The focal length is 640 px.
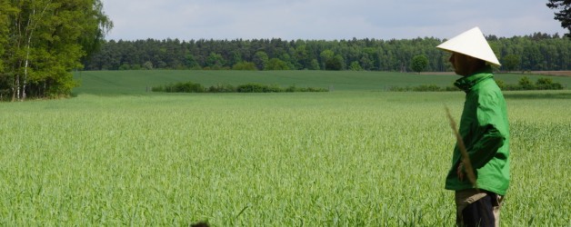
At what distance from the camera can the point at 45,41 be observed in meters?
50.4

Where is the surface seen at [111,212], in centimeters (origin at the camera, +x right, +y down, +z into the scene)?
(-183, 104, 671)

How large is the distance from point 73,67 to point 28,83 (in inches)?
142

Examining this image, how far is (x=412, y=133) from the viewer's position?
1880 cm

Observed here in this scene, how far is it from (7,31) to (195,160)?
3796 centimetres

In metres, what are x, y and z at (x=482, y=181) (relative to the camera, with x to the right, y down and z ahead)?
(1.28, 0.44, 4.16)

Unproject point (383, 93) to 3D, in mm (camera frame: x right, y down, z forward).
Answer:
(11580, -2424, 75688)

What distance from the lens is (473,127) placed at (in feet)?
13.8

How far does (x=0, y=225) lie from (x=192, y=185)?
2656 millimetres

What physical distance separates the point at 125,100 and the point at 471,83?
167ft

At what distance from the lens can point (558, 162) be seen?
11.7 meters

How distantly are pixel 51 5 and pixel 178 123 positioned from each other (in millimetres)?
30330

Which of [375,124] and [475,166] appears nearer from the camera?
[475,166]

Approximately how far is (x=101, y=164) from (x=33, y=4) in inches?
1561

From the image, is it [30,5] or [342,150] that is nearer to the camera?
[342,150]

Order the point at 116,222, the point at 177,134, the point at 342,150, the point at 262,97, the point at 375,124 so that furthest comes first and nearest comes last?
1. the point at 262,97
2. the point at 375,124
3. the point at 177,134
4. the point at 342,150
5. the point at 116,222

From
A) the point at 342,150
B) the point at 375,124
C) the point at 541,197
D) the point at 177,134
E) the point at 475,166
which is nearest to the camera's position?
the point at 475,166

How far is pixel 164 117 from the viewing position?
2622 centimetres

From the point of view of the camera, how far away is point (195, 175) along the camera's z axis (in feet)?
31.5

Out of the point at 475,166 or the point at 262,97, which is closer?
the point at 475,166

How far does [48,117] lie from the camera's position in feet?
84.7

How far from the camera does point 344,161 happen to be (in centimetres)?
1141

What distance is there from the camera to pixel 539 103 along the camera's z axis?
42.5m
